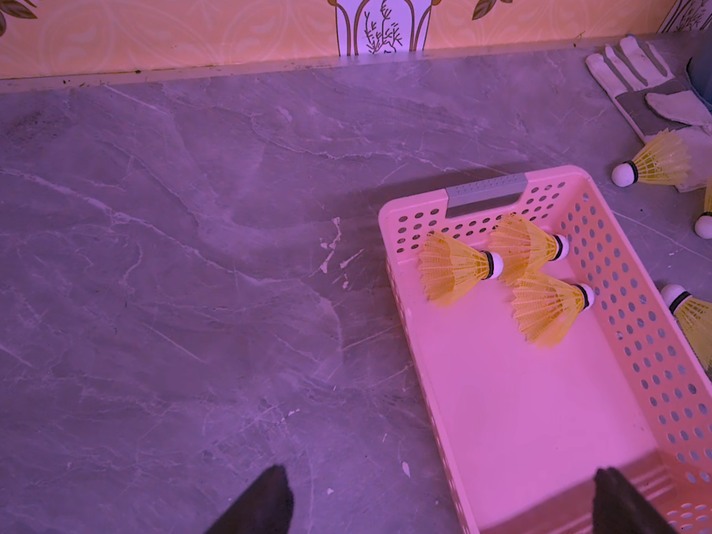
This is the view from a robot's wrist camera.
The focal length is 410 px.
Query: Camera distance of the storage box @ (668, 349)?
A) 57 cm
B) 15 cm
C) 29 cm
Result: C
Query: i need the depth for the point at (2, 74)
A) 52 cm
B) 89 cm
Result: A
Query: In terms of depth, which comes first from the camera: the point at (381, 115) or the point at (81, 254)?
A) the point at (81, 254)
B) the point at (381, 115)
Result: A
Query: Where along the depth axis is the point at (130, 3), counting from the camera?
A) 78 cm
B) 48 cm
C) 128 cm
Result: B
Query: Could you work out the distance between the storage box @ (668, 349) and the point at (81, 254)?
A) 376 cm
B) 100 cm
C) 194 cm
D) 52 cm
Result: D
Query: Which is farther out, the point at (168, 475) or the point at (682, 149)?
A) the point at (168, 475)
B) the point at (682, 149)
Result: B
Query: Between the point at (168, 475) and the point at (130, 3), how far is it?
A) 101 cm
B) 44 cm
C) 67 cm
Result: B
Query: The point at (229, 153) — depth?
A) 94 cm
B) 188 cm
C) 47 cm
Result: C
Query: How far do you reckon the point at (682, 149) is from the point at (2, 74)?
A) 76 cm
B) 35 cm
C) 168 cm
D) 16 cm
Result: A
